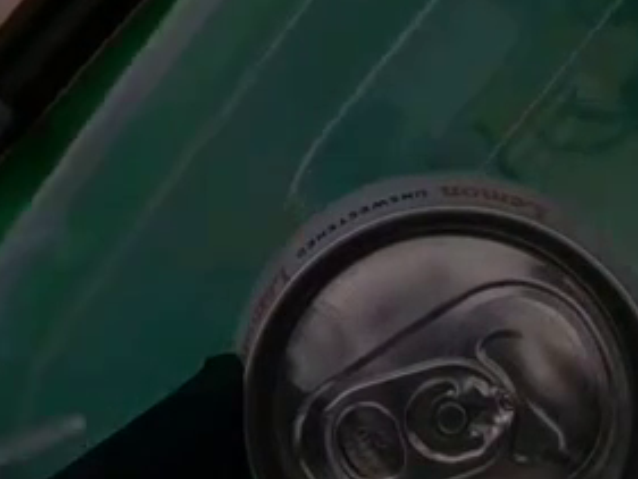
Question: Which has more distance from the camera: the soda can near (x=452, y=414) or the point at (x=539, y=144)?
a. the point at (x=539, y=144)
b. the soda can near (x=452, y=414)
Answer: a

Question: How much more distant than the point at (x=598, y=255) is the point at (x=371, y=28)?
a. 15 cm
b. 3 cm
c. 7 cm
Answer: a

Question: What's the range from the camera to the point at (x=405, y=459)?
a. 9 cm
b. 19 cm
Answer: a

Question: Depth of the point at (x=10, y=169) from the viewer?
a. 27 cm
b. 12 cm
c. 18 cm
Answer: a

